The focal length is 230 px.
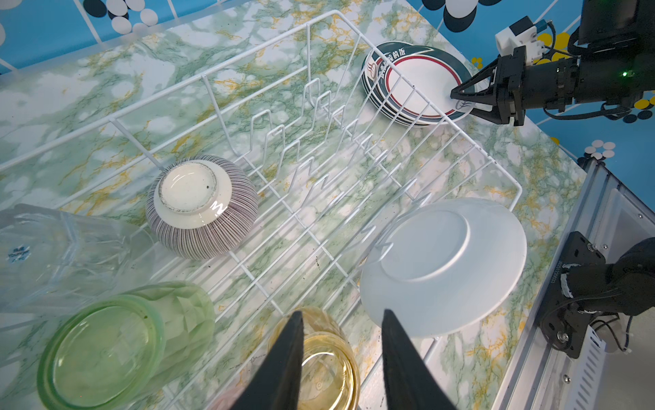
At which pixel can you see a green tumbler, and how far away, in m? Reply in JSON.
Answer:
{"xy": [117, 341], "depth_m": 0.149}

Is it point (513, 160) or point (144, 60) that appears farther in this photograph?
point (513, 160)

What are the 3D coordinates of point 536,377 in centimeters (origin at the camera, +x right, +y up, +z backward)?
(27.2, -24.7, -32.3)

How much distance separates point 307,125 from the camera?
1.232 feet

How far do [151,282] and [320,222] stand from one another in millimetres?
203

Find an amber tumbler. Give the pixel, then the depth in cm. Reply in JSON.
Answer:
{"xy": [329, 362], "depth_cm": 17.4}

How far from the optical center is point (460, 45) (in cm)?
58.6

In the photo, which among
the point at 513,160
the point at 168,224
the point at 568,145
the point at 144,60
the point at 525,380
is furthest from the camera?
the point at 568,145

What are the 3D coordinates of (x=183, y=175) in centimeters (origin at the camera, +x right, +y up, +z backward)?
(-15.4, 1.3, -22.2)

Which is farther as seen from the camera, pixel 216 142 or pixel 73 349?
pixel 216 142

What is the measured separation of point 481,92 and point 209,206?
0.399 metres

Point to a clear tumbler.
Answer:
(60, 248)

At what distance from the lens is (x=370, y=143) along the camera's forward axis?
0.394 m

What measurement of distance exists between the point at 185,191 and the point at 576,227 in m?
0.639

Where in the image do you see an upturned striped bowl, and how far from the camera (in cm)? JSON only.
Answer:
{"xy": [202, 206], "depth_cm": 21.8}

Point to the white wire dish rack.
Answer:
(248, 58)

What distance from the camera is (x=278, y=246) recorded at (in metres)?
0.302

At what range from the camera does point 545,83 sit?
0.305 meters

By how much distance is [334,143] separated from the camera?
376mm

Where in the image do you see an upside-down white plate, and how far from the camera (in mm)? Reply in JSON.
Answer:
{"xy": [442, 265], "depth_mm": 205}

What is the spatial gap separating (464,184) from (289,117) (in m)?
0.323

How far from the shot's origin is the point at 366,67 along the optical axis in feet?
1.352

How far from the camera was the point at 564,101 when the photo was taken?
304mm
